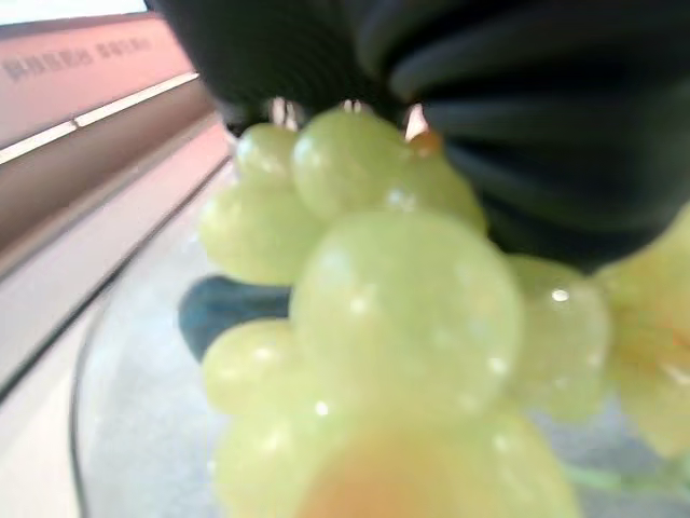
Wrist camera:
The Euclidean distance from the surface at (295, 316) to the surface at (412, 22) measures 51mm.
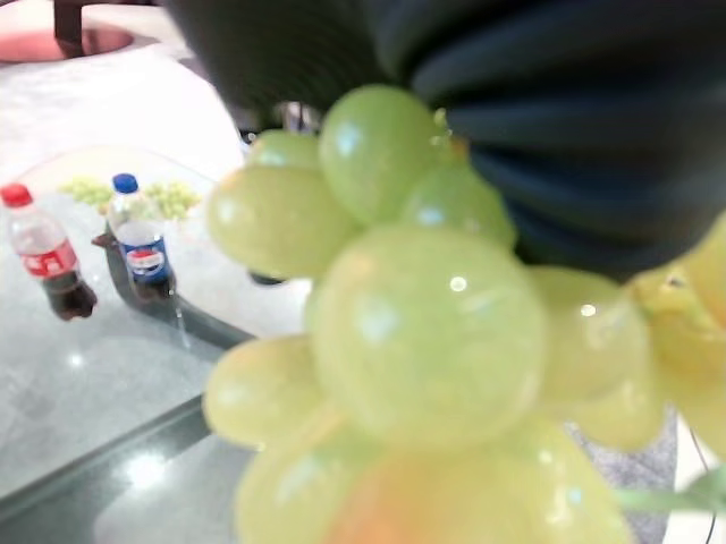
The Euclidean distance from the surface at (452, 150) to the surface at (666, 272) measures 60mm.
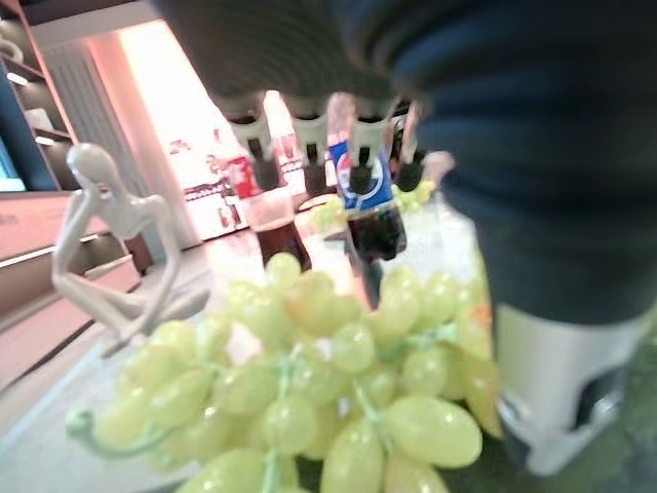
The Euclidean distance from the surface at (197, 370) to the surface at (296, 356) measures 43mm.
